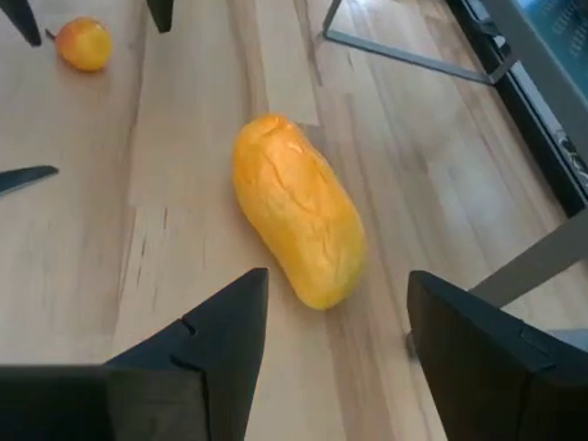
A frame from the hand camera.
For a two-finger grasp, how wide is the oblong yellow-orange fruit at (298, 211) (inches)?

around 2.1 in

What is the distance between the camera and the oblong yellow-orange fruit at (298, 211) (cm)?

around 21.8 cm

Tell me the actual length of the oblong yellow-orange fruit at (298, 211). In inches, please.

around 4.4 in

